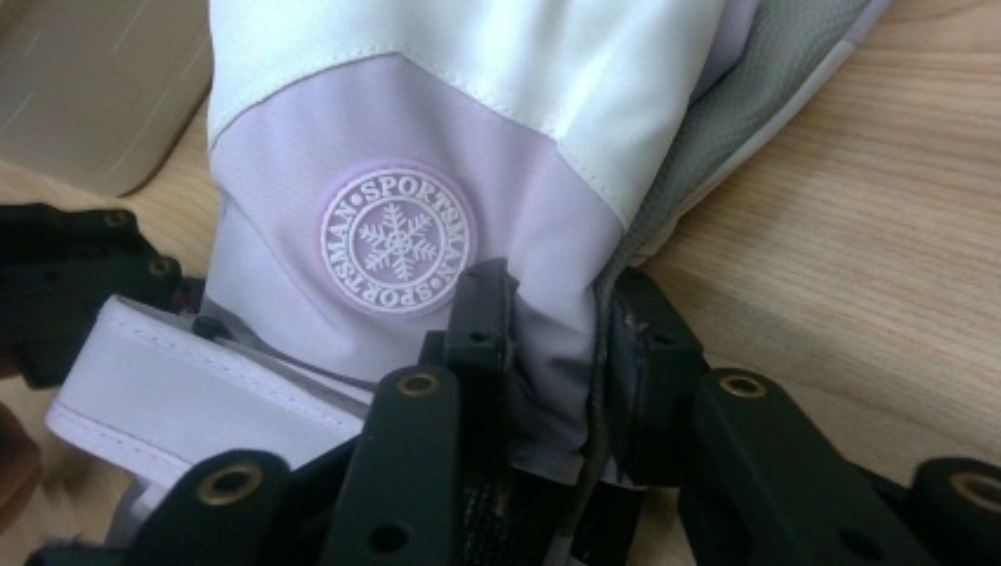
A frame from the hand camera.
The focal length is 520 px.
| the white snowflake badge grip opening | 0.024 m |
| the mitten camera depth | 0.084 m |
